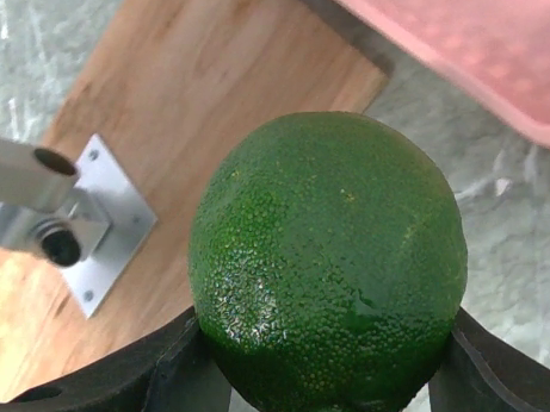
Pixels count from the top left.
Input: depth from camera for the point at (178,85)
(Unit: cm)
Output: 37.3 centimeters.
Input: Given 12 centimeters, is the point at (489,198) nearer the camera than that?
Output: No.
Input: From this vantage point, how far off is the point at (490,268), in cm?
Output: 24.3 centimeters.
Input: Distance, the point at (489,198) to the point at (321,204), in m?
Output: 0.181 meters.
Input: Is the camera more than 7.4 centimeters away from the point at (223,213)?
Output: Yes.
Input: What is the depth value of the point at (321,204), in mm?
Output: 96 millimeters.
